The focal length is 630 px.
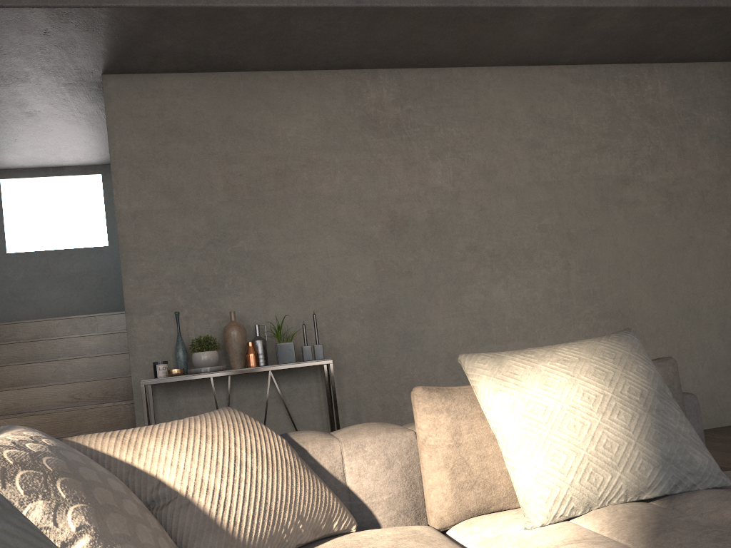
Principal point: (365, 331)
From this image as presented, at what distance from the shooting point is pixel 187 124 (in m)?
4.03

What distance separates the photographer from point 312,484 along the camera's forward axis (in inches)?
57.5

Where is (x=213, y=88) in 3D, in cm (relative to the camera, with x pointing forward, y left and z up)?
(408, 98, 157)

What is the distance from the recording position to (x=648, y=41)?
4.38 meters

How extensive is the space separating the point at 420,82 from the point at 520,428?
3461 millimetres

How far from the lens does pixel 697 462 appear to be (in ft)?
4.84

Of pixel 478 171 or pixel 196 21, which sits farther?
pixel 478 171

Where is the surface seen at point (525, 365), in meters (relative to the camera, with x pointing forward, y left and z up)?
(1.62, -0.41, -0.09)

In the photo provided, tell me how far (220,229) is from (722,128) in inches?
152

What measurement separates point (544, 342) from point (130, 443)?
3.56 meters

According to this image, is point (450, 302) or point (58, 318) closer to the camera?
point (450, 302)

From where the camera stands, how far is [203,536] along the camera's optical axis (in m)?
1.16

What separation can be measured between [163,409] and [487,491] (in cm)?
274

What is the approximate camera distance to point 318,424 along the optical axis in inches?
160

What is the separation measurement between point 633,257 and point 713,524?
369cm

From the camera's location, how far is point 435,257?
14.1 feet

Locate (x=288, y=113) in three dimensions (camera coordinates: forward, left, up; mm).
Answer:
(4165, 512, 1445)

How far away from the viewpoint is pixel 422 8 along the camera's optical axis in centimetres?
362

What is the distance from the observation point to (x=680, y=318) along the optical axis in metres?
4.63

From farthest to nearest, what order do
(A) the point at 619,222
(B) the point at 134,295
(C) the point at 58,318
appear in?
(C) the point at 58,318 > (A) the point at 619,222 > (B) the point at 134,295

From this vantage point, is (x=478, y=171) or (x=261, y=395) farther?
(x=478, y=171)

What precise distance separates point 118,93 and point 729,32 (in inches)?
163

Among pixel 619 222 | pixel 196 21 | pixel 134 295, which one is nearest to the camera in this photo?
pixel 196 21
